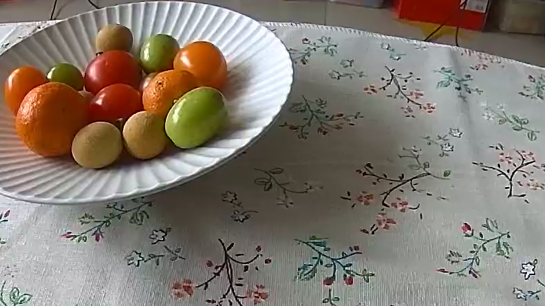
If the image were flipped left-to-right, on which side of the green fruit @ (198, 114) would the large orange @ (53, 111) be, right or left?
right
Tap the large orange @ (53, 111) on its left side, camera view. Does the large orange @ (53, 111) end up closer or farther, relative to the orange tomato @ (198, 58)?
closer
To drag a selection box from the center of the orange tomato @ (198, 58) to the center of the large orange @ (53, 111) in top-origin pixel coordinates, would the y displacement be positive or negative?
positive
